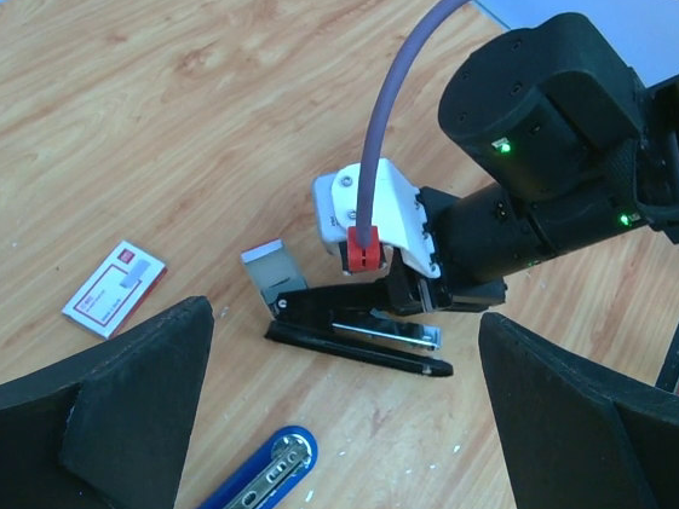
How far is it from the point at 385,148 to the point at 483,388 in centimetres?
25.3

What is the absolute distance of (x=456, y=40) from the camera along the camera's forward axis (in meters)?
0.59

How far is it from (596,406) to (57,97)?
1.547ft

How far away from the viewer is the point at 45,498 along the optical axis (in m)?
0.07

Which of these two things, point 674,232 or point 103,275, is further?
point 103,275

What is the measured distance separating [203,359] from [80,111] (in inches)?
14.25

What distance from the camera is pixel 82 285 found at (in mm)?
357

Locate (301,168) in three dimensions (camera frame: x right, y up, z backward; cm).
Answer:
(-3.6, 8.2, -45.2)

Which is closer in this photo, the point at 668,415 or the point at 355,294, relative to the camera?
the point at 668,415

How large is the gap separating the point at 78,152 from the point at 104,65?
9.9 cm

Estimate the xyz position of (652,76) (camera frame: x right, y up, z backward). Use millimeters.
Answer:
(423, 240, -629)

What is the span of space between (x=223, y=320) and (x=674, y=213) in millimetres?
302

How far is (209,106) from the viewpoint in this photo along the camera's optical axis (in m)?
0.45

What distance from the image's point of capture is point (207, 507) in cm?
31.2

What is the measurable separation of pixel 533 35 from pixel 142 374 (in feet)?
0.65

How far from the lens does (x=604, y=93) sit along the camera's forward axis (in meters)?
0.19

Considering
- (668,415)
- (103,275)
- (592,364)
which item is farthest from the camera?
(103,275)

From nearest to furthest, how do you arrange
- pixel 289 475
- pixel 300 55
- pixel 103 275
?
pixel 289 475
pixel 103 275
pixel 300 55

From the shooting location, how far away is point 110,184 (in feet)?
1.29

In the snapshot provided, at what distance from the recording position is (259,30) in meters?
0.51

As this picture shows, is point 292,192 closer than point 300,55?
Yes

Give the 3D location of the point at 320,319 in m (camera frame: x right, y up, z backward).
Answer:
(-0.015, -0.051, -0.367)

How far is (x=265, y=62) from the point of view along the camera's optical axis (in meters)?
0.49
